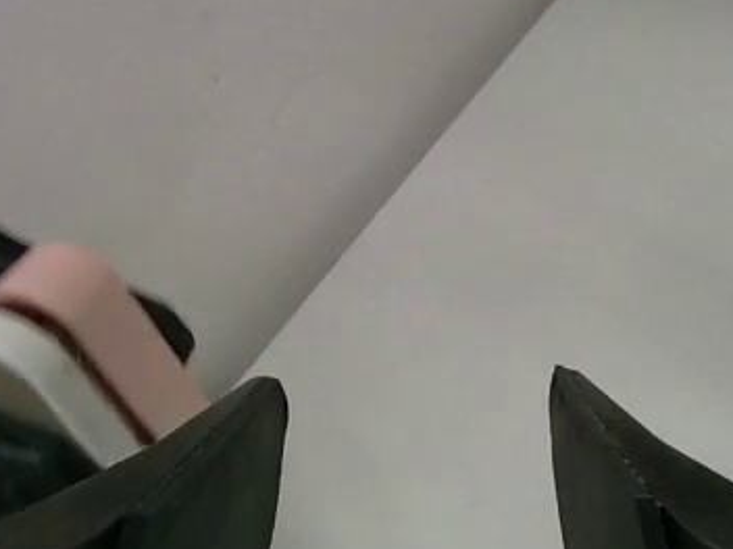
Point x=479, y=441 is at a depth of 53 cm.
The estimated depth of point x=13, y=92 from the camera is 60 cm.
The range from the camera to point x=511, y=144 is 67 cm.
The camera's distance to point x=600, y=425 comes out to 11 cm.
In the comparison between point x=73, y=402 and point x=542, y=448, the closer to the camera is point x=73, y=402.
